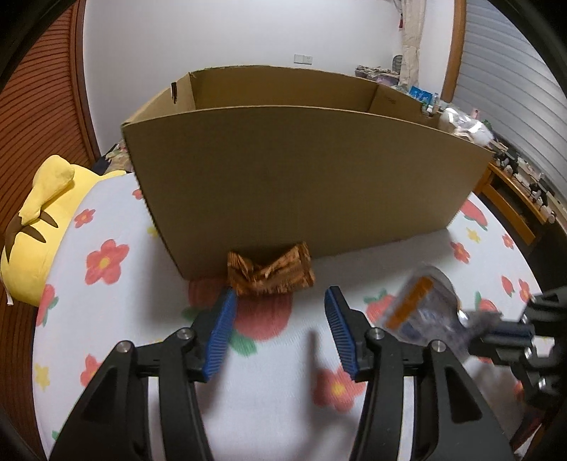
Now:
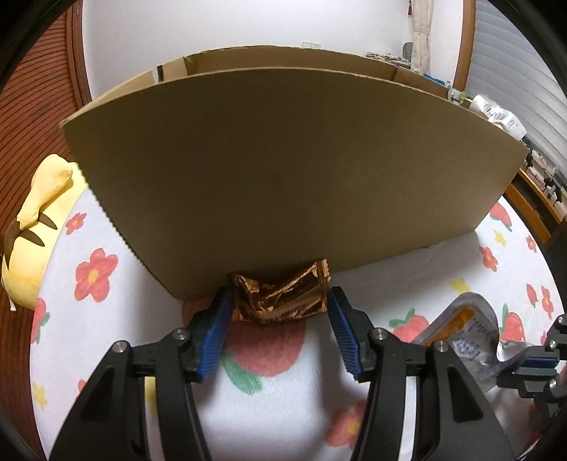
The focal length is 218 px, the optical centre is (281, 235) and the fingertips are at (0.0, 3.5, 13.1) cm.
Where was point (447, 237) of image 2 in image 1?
[418, 233]
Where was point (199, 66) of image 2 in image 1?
[203, 82]
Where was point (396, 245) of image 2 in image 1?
[370, 237]
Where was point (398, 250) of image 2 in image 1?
[373, 242]
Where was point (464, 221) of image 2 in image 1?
[435, 220]
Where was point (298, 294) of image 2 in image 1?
[284, 270]
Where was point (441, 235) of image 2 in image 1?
[413, 231]
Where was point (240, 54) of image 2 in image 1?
[238, 74]
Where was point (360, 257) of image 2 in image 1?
[338, 247]
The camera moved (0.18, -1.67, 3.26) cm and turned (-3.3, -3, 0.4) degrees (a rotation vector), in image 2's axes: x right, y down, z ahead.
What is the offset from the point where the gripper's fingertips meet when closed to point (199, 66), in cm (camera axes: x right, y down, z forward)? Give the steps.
Match in image 1: (203, 82)
Lens distortion: too large to triangulate
Estimated depth ≈ 18.6 cm
Right of the camera ≈ -9.7 cm
Down from the camera ≈ -20.0 cm
From the fingertips = (right, down, depth) − fingertips = (-9.7, -20.0, 18.6) − (0.0, 3.5, 13.1) = (-9.7, -23.5, 5.5) cm
Would closing now pinch that exact spot? no
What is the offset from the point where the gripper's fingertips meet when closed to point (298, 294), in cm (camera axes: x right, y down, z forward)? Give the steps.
Match in image 1: (284, 270)
Lens distortion: small
Corrected for the turn = (284, 270) rotated by (3.3, 3, -0.4) degrees = (296, 257)
Parallax in y = 257 − 294 = -37 px
Pixels from centre = 257 − 235 = 22 px
Depth = (focal length × move down − pixels from centre × move ahead) ÷ parallax = (218 × (-1.67) − 22 × 3.26) ÷ (-37) = (-364.06 − 71.72) ÷ (-37) = -435.78 ÷ (-37) = 11.8 cm
Right of the camera = (x − centre x) × depth ÷ focal length = (298 − 281) × 11.8 ÷ 218 = 0.9 cm
Down from the camera = (y − centre y) × depth ÷ focal length = (294 − 235) × 11.8 ÷ 218 = 3.2 cm
From the fingertips = (right, down, depth) − fingertips = (0.9, 3.2, 11.8) − (0.0, 3.5, 13.1) = (0.9, -0.3, -1.3) cm
Would closing now pinch that exact spot? yes
